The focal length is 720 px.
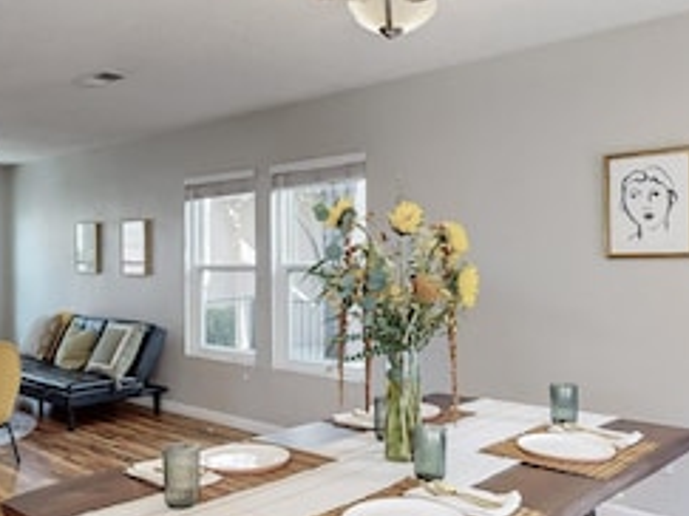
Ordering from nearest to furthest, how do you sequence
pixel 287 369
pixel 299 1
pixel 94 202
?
pixel 299 1 → pixel 287 369 → pixel 94 202

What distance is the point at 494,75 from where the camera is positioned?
3933mm

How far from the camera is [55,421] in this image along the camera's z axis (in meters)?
5.59

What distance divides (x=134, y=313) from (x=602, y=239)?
417cm

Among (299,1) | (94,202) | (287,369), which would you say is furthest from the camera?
(94,202)

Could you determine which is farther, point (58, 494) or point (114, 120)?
point (114, 120)

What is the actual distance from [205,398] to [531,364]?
9.26 feet

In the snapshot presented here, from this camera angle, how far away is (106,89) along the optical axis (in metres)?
4.50

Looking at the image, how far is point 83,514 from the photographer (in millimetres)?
1552

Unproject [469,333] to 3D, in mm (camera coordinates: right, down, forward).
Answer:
(689, 421, 4056)

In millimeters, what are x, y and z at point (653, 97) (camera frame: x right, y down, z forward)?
(1411, -734, 3367)

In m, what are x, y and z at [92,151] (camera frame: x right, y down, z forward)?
(-2.40, -1.00, 6.74)

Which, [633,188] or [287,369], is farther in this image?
[287,369]

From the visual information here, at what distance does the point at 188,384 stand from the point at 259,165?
1.88m

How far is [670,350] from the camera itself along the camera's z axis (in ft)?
10.9

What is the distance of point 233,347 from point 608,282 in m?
2.99

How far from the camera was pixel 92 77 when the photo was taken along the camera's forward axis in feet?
13.9

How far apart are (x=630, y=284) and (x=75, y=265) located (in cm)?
532

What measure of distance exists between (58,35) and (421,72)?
1999mm

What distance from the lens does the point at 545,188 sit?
3.74 metres

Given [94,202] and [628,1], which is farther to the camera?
[94,202]

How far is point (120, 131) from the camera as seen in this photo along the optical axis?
592 centimetres

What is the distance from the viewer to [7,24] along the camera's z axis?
3.29m
